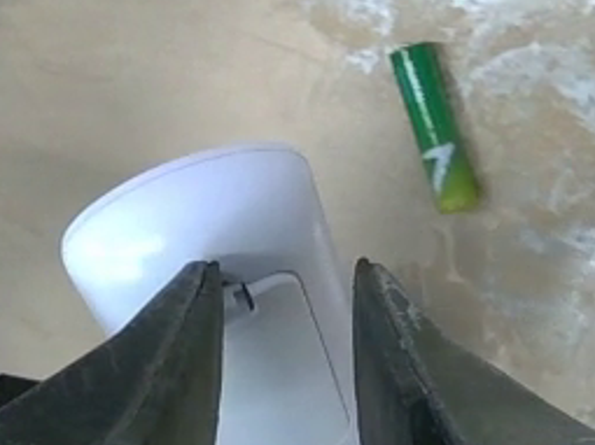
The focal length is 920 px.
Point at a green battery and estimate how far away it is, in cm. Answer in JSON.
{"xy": [416, 64], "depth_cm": 22.6}
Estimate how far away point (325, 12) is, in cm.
25.3
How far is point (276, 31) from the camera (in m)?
0.27
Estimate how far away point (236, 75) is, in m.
0.28
